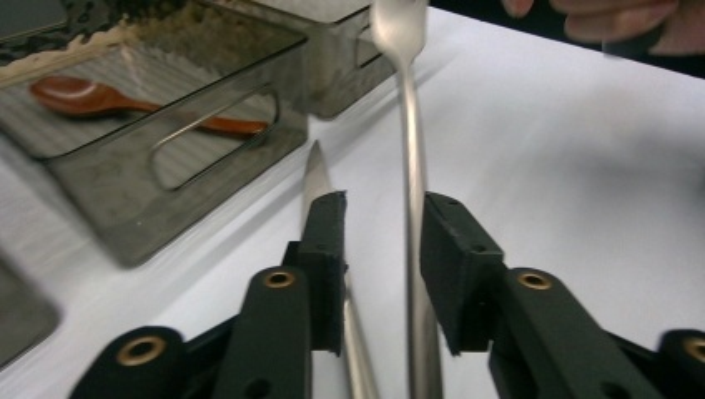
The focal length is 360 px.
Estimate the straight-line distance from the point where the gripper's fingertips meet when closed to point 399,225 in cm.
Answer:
10.8

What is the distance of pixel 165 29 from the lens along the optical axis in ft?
1.054

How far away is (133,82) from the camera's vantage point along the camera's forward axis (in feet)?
1.039

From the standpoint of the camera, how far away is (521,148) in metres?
0.276

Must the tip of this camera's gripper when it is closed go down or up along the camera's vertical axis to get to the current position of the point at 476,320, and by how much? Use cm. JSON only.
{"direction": "down", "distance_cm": 1.8}

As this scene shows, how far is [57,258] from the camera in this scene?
0.192m

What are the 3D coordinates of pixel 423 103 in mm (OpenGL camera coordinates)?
(60, 82, -310)

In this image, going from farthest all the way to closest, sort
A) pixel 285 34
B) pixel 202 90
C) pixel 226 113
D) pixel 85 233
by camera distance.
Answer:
pixel 226 113
pixel 285 34
pixel 85 233
pixel 202 90

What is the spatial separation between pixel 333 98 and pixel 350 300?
0.164 meters

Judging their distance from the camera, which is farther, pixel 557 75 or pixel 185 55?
pixel 557 75

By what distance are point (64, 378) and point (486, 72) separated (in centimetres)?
38.4

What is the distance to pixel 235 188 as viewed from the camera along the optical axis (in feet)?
0.740

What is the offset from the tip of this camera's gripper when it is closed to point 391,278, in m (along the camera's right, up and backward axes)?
(0.011, -0.035, -0.080)

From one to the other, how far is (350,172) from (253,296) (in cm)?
18.7

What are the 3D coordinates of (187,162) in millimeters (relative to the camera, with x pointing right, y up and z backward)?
(-114, 26, -247)

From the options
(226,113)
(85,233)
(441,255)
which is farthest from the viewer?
(226,113)

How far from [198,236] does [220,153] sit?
0.238 ft

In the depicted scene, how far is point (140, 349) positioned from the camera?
0.058 m

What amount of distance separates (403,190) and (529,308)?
0.182 metres

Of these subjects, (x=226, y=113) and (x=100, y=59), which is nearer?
(x=226, y=113)

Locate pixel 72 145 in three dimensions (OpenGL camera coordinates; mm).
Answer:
(-201, 39, -256)

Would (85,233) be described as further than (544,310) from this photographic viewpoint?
Yes

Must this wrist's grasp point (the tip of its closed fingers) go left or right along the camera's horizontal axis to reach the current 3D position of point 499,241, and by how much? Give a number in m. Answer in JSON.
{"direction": "right", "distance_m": 0.078}

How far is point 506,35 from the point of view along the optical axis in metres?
0.418

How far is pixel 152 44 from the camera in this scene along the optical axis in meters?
0.347

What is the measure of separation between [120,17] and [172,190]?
27.1cm

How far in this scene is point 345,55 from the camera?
0.873 feet
